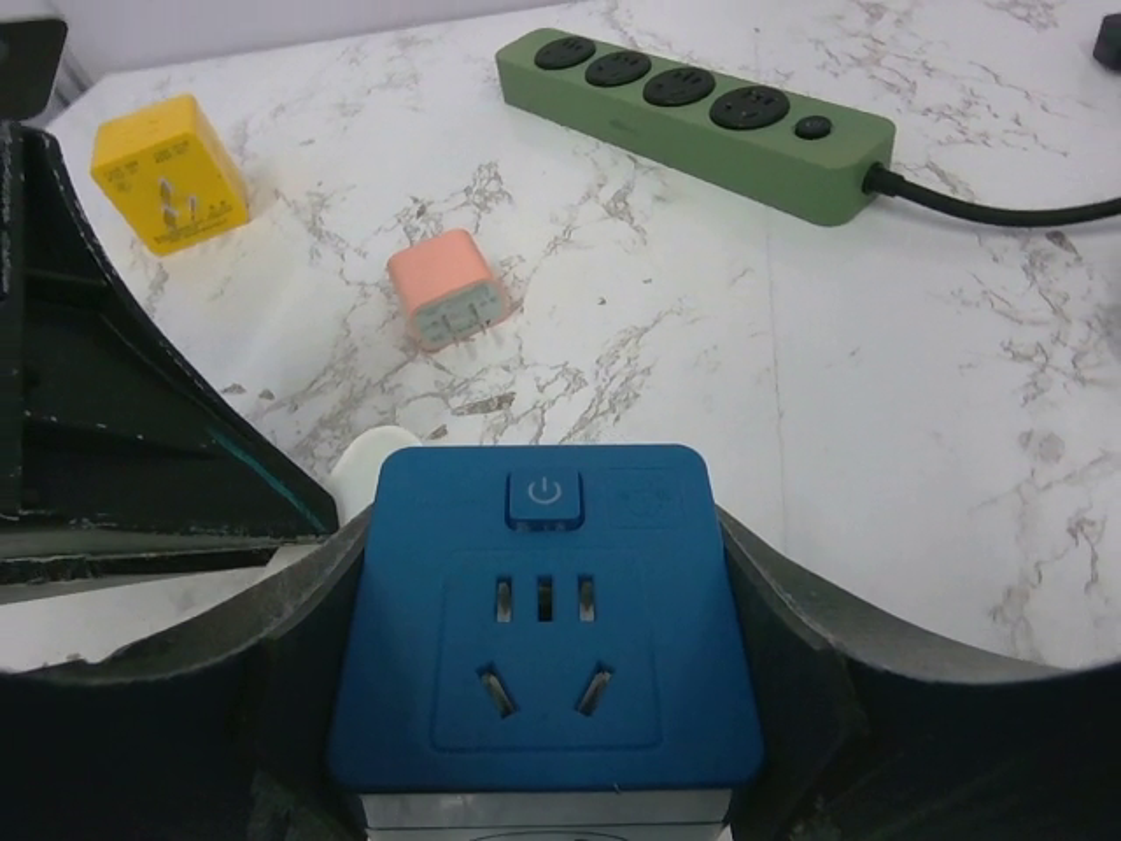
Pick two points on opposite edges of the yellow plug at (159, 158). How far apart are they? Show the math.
Actual size ≈ 7.8 cm
Endpoints: (139, 110), (194, 243)
Size in pixels = √((194 − 139)² + (243 − 110)²) = 144 px
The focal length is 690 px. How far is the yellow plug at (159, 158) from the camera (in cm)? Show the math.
Distance = focal length × actual size / size in pixels = 690 × 7.8 / 144 = 37.4 cm
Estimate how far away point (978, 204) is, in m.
0.294
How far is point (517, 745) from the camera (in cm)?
9.3
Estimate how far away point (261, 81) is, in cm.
54.8
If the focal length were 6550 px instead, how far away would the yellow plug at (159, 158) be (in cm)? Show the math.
Distance = focal length × actual size / size in pixels = 6550 × 7.8 / 144 = 354.8 cm
